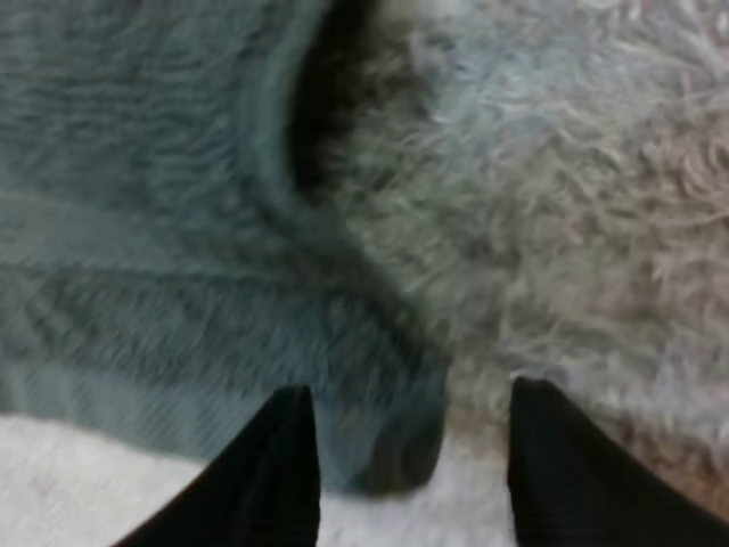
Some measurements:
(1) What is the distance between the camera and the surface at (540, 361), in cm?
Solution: ~11.4 cm.
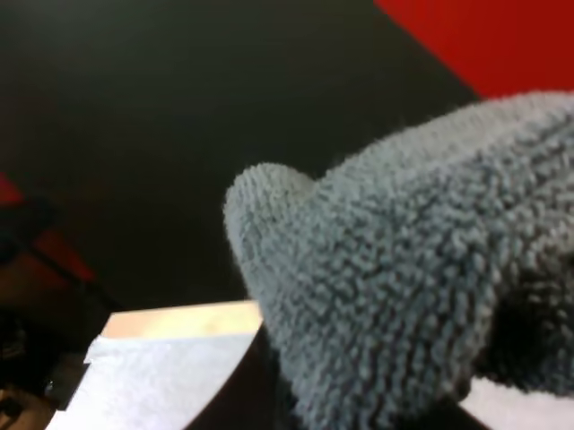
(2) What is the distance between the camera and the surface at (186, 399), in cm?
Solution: ~63.6 cm.
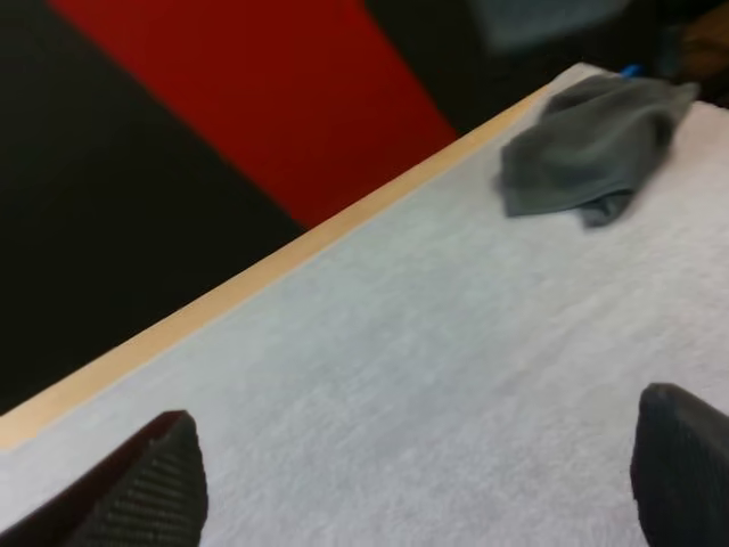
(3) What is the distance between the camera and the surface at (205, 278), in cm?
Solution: ~76.9 cm.
